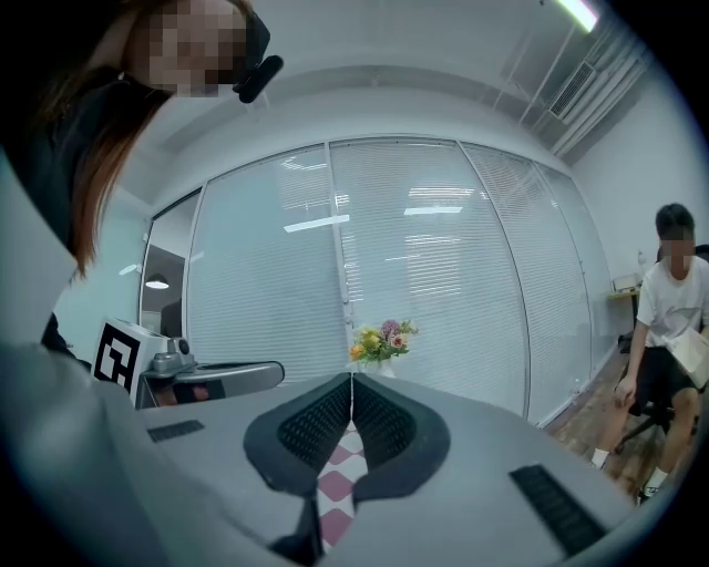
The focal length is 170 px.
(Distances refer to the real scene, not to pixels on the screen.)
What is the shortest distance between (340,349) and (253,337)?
0.482m

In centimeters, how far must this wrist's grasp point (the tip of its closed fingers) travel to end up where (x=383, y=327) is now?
50.0

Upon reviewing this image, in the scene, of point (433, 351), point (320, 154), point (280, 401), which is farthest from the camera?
point (320, 154)

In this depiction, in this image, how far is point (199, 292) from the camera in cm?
85.6

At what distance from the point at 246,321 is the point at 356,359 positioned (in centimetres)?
66.0

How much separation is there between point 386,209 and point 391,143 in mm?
666

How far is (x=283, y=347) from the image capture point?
798 millimetres

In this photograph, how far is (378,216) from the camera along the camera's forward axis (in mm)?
893

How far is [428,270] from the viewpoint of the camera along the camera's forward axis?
2.724 feet

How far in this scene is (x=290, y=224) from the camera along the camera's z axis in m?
0.902

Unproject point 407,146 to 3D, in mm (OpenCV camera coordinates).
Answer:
(395, -1080, 1005)

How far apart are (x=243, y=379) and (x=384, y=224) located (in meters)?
0.920

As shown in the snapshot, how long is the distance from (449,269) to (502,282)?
37.0 centimetres

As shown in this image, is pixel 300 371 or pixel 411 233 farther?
pixel 411 233

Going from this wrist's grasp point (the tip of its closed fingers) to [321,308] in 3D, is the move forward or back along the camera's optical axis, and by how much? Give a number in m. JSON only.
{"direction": "forward", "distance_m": 0.717}

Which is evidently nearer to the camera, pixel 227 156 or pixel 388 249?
pixel 388 249

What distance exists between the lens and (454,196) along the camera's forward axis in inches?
35.58

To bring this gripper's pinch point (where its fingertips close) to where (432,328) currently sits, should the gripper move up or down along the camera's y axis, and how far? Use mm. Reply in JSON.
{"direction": "down", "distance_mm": 139}

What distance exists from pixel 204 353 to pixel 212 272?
513mm

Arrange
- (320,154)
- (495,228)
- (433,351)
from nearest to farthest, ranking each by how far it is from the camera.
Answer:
(433,351), (495,228), (320,154)

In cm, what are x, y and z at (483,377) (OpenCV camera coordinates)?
(70.4, 47.7, 72.1)

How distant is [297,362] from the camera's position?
2.573 feet

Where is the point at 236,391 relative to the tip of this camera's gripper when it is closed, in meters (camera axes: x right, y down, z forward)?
(-0.096, 0.035, 0.008)

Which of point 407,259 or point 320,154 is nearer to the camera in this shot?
point 407,259

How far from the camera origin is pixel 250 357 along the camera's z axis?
2.599 feet

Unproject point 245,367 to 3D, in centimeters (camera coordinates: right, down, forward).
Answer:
(-10.3, 7.3, 13.3)

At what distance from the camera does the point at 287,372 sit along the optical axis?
2.548 feet
